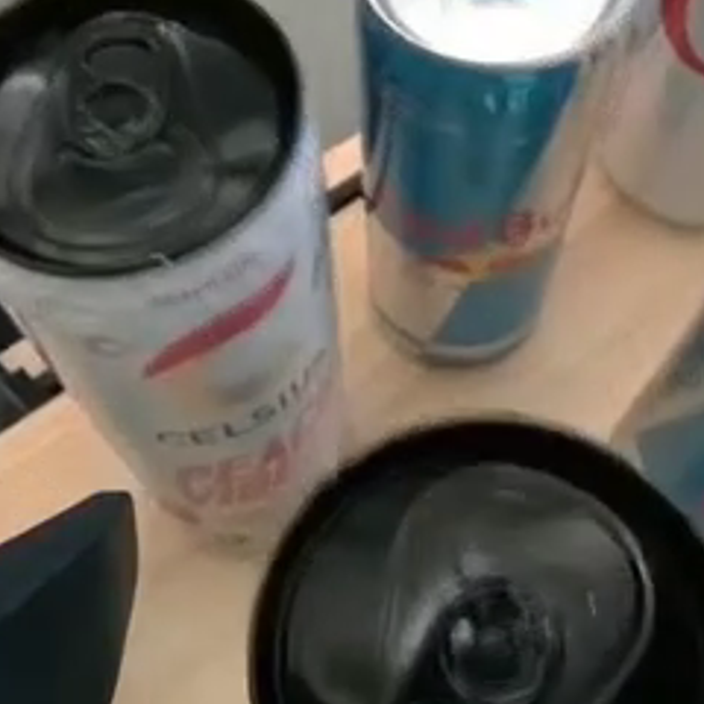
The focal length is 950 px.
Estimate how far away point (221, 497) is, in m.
0.21
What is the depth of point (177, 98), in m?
0.14
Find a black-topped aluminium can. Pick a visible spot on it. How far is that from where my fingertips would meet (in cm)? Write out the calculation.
Where the fingertips would meet: at (435, 537), depth: about 11.0 cm
Black-topped aluminium can: at (118, 130), depth: about 13.4 cm
Forward = object depth - fingertip depth = 13.4 - 11.0 = 2.4 cm
Right of the fingertips: about -4.2 cm
Down from the fingertips: about -5.3 cm
Distance = sqrt(forward^2 + right^2 + down^2) = sqrt(2.4^2 + (-4.2)^2 + (-5.3)^2) = 7.2 cm
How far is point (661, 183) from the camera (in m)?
0.28
